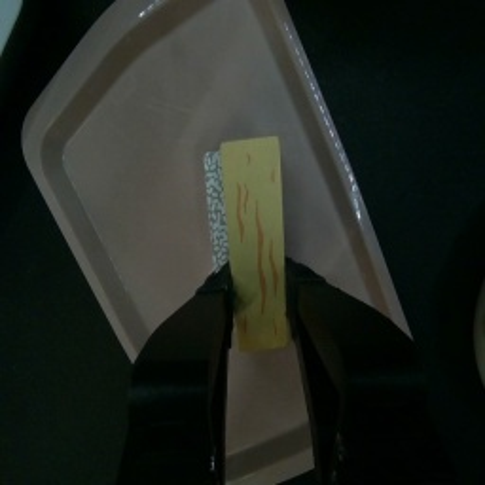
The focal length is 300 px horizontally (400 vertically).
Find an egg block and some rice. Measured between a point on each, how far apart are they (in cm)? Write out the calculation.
Egg block: at (252, 230), depth ≈ 12.5 cm
Rice: at (215, 207), depth ≈ 14.3 cm
Gap across the image ≈ 2.0 cm
Depth gap = 14.3 - 12.5 = 1.8 cm
Total distance = √(gap across the image² + depth gap²) = √(2.0² + 1.8²) = 2.7 cm
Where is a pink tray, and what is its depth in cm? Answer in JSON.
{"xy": [135, 135], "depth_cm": 16.0}
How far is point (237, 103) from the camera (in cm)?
15.3
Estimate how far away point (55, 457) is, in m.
0.201
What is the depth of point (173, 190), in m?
0.163
